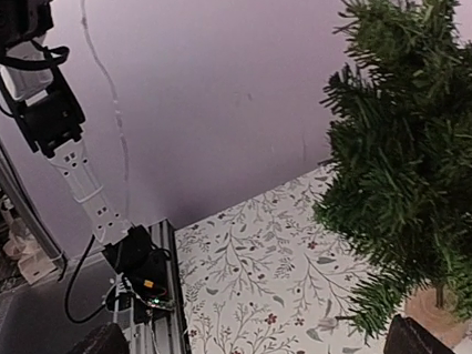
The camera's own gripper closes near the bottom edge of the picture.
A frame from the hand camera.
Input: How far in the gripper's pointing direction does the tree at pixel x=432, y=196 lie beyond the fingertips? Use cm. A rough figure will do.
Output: 14 cm.
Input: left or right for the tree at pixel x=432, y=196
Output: Right.
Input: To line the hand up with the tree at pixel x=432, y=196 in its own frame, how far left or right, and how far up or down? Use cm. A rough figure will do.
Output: 12 cm right, then 4 cm down.
